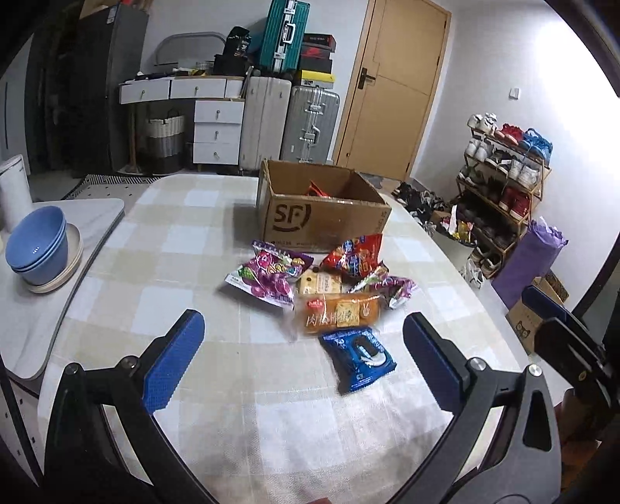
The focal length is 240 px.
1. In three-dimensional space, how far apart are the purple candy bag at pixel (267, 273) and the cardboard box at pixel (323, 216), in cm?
It comes to 13.3 cm.
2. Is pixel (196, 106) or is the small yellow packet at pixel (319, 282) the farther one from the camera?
Pixel (196, 106) is more distant.
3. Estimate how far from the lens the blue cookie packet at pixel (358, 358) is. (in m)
Depth: 0.237 m.
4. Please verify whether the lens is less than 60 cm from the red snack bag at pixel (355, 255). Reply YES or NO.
YES
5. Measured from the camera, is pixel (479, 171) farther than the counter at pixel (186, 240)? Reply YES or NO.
YES
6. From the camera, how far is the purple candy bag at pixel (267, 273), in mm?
Close to 314 mm.
